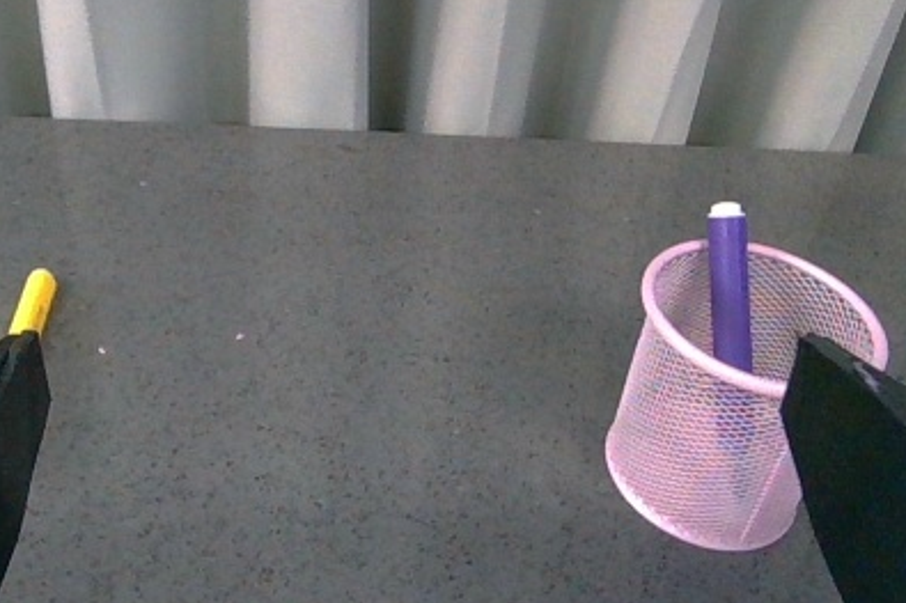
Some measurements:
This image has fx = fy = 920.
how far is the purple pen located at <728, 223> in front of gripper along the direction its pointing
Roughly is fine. Roughly 9 inches.
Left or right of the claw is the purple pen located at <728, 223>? My answer: right.
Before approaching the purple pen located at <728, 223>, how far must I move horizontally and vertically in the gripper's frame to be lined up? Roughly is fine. Go 6 inches right and 5 inches down.
